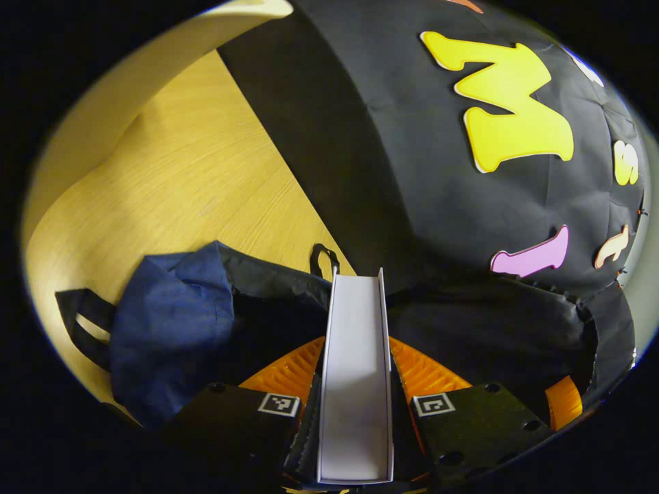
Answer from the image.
the spot at (257, 178) vs the spot at (283, 215) nearer ... The spot at (257, 178)
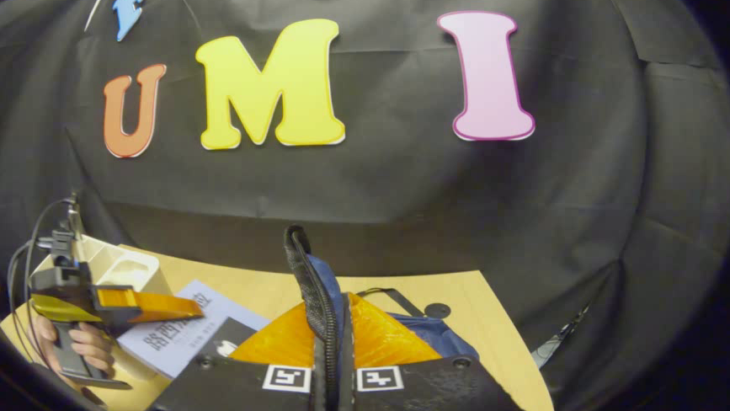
the spot at (410, 149) vs the spot at (418, 248) nearer ... The spot at (410, 149)
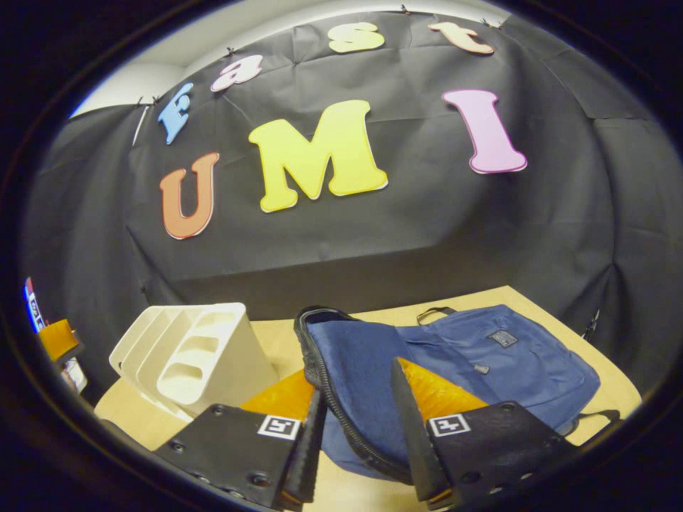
the spot at (388, 129) vs the spot at (226, 171) nearer ... The spot at (388, 129)
